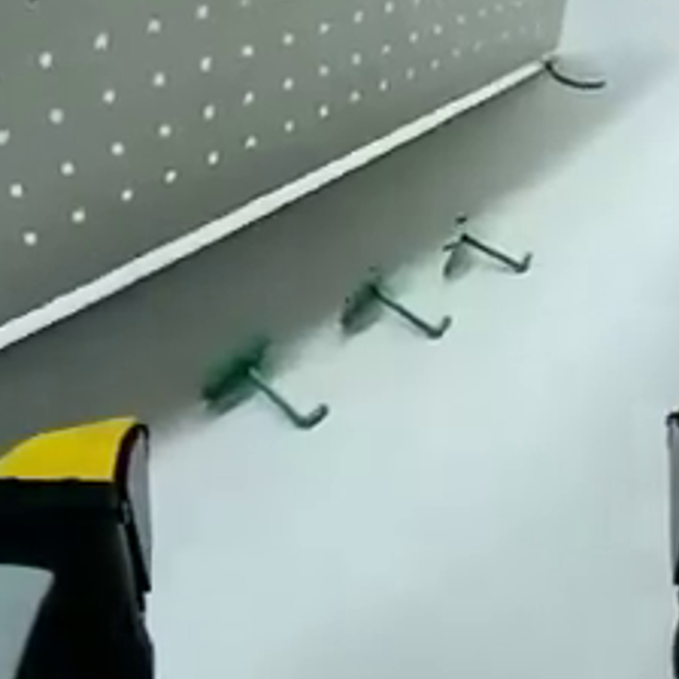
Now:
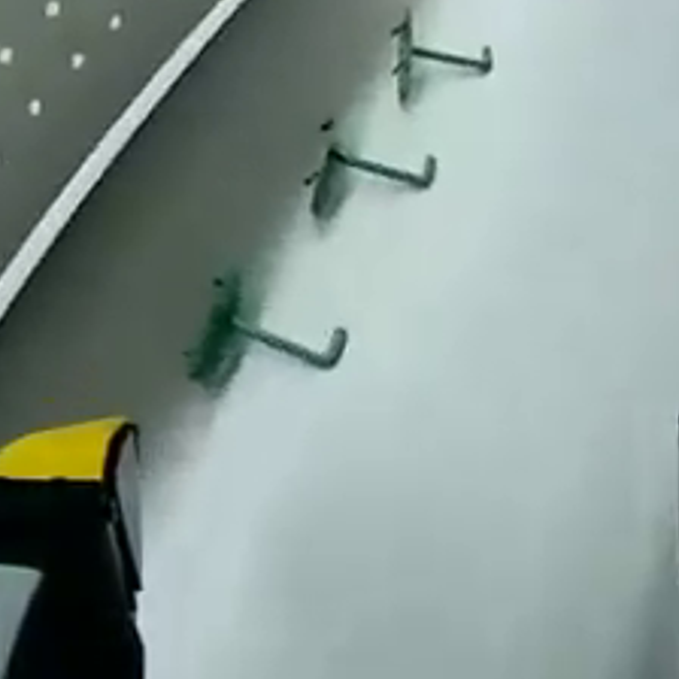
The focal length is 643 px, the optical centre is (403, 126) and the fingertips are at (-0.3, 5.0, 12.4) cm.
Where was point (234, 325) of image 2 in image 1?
[250, 374]
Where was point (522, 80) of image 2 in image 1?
[552, 284]
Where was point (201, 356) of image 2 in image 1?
[218, 383]
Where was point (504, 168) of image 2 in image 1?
[514, 342]
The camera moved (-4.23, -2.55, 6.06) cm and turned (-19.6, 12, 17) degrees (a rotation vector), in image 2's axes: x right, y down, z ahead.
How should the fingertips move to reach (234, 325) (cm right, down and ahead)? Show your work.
Match in image 1: (250, 374)
Lens distortion: too large to triangulate
Estimated depth ≈ 20.0 cm
Right of the camera ≈ -5.6 cm
Down from the camera ≈ 6.6 cm
From the fingertips = (right, down, depth) − fingertips = (-5.6, 6.6, 20.0) − (-0.3, 5.0, 12.4) = (-5.3, 1.6, 7.6) cm
Would closing now pinch that exact spot? no
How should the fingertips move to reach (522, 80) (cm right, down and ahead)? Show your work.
Match in image 1: (552, 284)
Lens distortion: small
With the camera's turn undone = (552, 284) rotated by (19.6, -12, -17) degrees = (420, 33)
Disparity in x = 420 − 522 = -102 px
Pixels from centre = 420 − 403 = 17 px
Depth = (focal length × move right − pixels from centre × move ahead) ÷ disparity = (643 × (-4.23) − 17 × 6.06) ÷ (-102) = (-2719.89 − 103.02) ÷ (-102) = -2822.91 ÷ (-102) = 27.7 cm
Right of the camera = (x − centre x) × depth ÷ focal length = (522 − 403) × 27.7 ÷ 643 = 5.1 cm
Down from the camera = (y − centre y) × depth ÷ focal length = (80 − 126) × 27.7 ÷ 643 = -2.0 cm
From the fingertips = (right, down, depth) − fingertips = (5.1, -2.0, 27.7) − (-0.3, 5.0, 12.4) = (5.4, -7.0, 15.3) cm
Would closing now pinch that exact spot? no
